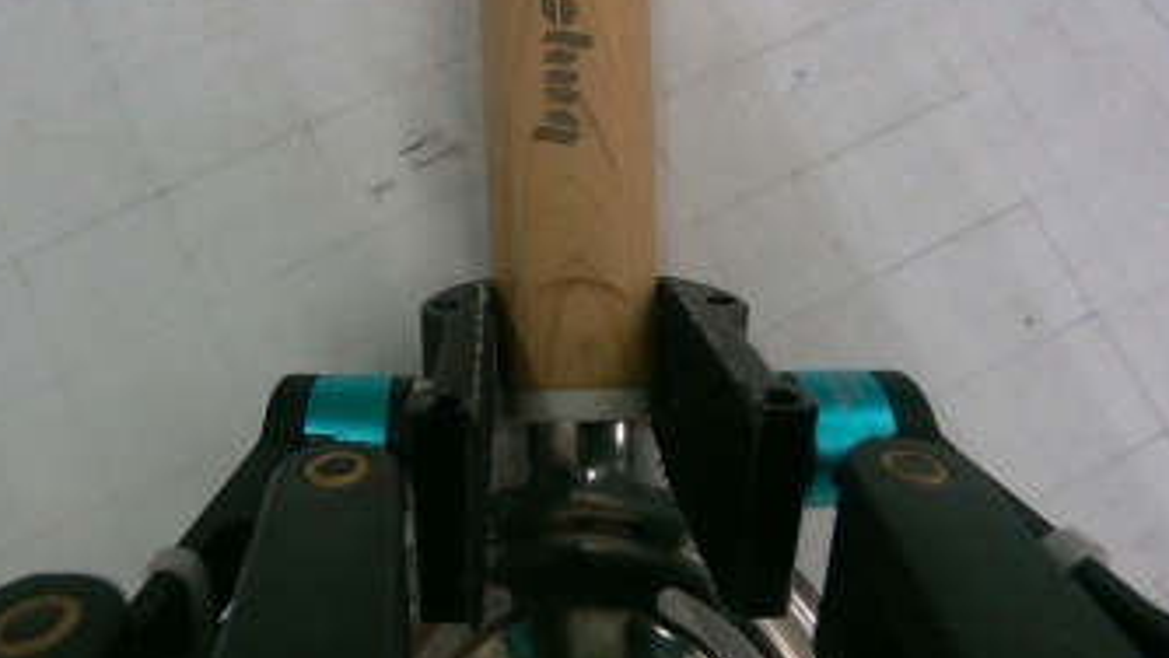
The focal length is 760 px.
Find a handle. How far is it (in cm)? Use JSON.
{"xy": [565, 22], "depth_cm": 8.8}
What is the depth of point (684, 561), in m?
0.09
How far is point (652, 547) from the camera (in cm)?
8.5
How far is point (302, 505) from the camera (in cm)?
6.1
